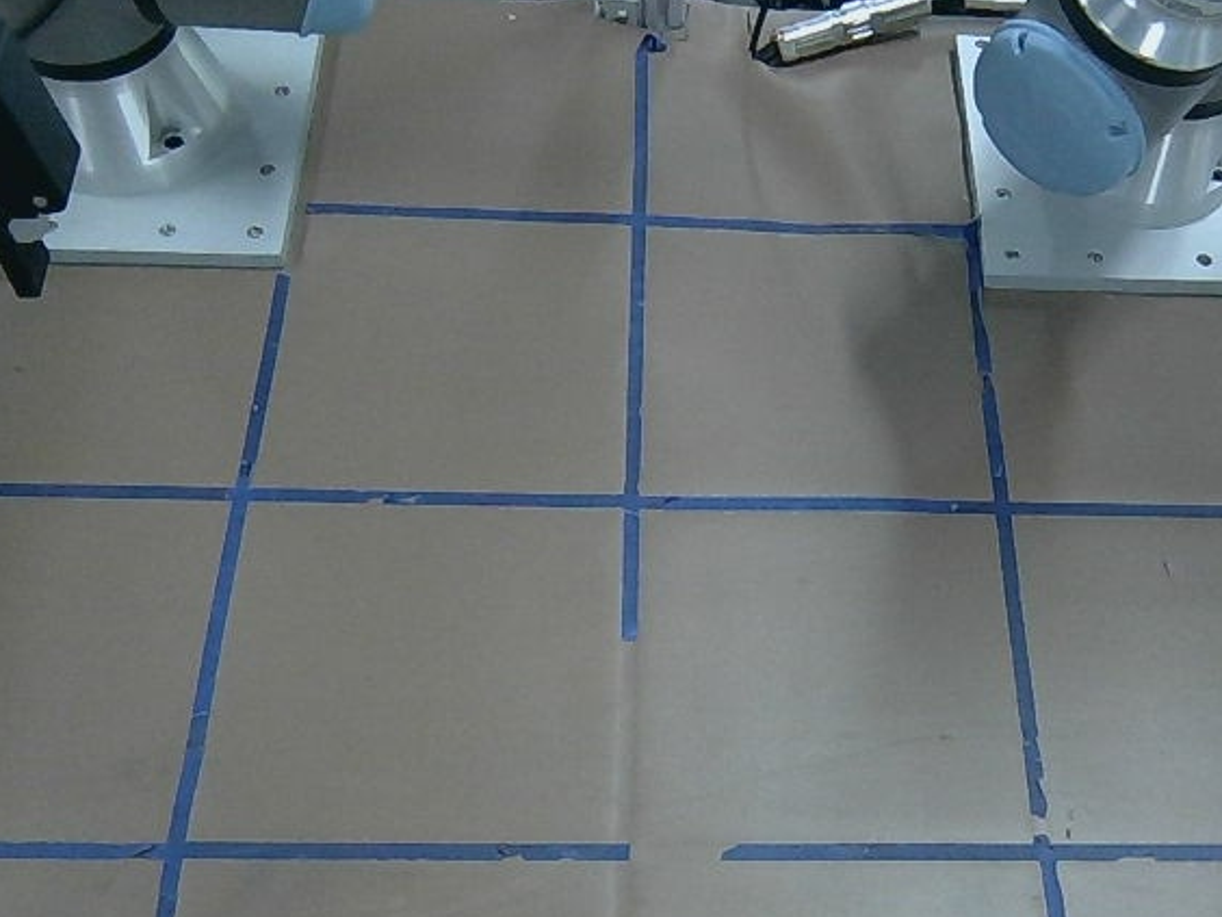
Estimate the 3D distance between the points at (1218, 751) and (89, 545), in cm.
70.3
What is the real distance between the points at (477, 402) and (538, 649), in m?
0.196
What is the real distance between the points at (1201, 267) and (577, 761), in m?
0.579
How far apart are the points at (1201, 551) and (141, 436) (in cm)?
69.2
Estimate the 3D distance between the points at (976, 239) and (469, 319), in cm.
36.5
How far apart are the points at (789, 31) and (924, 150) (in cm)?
14.7
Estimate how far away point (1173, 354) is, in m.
1.049
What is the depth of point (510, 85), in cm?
115.7
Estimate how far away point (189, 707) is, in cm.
88.7
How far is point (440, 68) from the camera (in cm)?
115.9
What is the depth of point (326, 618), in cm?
91.8
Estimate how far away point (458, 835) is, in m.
0.855
